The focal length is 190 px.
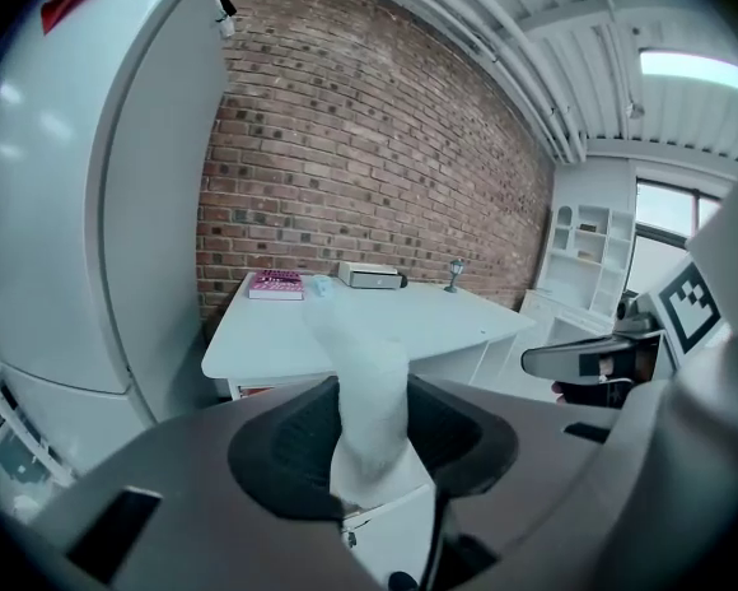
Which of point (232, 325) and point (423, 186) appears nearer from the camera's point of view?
point (232, 325)

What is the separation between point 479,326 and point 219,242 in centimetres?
101.9

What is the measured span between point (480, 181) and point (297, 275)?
1.38m

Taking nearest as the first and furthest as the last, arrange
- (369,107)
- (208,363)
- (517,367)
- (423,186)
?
(208,363), (369,107), (423,186), (517,367)

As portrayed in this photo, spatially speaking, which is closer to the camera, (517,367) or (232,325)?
(232,325)

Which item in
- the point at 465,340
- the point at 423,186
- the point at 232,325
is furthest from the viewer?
the point at 423,186

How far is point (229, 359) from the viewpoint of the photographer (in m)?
0.27

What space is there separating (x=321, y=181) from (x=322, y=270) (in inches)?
15.58

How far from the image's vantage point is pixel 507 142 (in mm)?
1153

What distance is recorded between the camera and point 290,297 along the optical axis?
0.54m

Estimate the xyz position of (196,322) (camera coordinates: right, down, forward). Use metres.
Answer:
(-0.664, 0.114, 0.597)

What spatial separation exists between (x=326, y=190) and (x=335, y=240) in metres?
0.22

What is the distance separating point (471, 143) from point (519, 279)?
167.5 cm

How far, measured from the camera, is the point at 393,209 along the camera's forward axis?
923 millimetres

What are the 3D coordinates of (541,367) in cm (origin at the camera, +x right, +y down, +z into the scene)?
(17.1, 7.5, 14.9)

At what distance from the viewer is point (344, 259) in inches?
35.36

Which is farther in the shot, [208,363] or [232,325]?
[232,325]

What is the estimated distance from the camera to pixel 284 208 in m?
0.70

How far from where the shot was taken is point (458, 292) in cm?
108.0

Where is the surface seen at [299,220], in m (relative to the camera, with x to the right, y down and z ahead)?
(-0.293, -0.311, 0.747)

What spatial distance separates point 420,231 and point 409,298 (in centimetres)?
48.4

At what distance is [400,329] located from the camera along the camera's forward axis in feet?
1.65

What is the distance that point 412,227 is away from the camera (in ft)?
3.33
